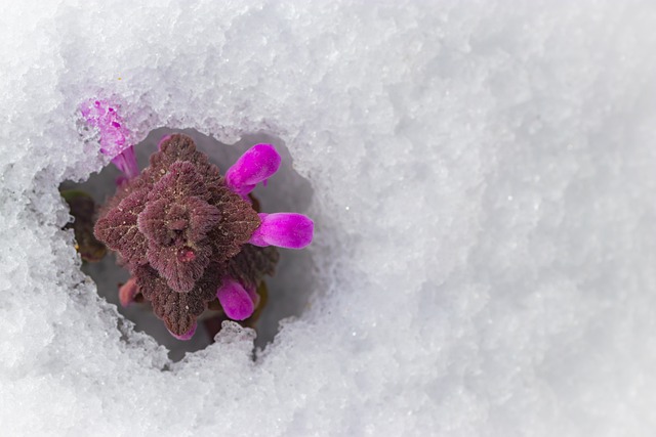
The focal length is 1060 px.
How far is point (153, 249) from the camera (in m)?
0.162
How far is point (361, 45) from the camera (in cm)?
18.2
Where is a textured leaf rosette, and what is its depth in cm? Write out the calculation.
Position in the image: (182, 234)
Opposite edges: (154, 155), (205, 308)
Size in pixels = √((205 − 154)² + (308 − 155)²) = 161 px
Real size ≈ 2.5 cm
Depth = focal length × real size ÷ size in pixels = 1060 × 2.5 ÷ 161 = 16.5 cm
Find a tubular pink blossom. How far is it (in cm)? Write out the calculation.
Position in the image: (112, 135)
Opposite edges: (91, 100), (135, 176)
Size in pixels = √((135 − 91)² + (176 − 100)²) = 88 px
Real size ≈ 1.4 cm
Depth = focal length × real size ÷ size in pixels = 1060 × 1.4 ÷ 88 = 16.9 cm
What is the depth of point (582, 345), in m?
0.197
